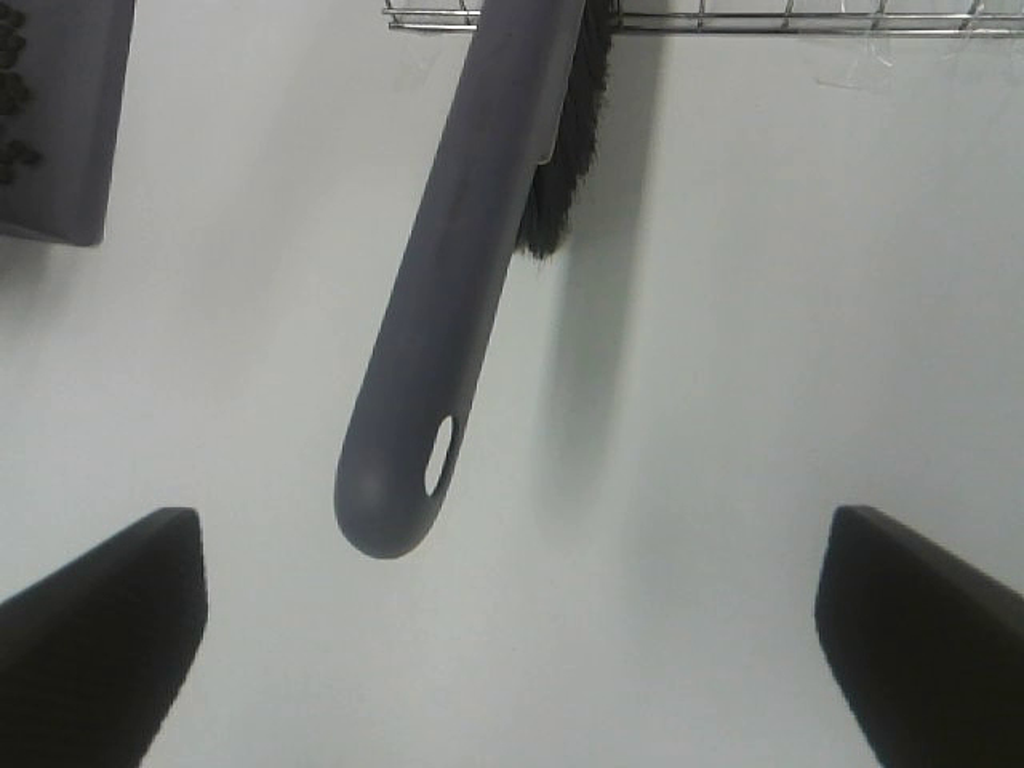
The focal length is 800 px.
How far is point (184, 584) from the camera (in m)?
0.112
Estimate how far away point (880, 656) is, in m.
0.105
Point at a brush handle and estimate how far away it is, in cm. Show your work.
Pixel: (464, 258)
Edges: (403, 254), (502, 285)
Size in the image = √((502 − 403)² + (285 − 254)²) = 104 px
Physical size ≈ 2.9 cm
Depth = focal length × physical size ÷ size in the image = 800 × 2.9 ÷ 104 = 22.3 cm
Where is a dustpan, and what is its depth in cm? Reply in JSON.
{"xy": [56, 111], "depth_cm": 41.4}
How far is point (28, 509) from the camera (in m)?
0.372
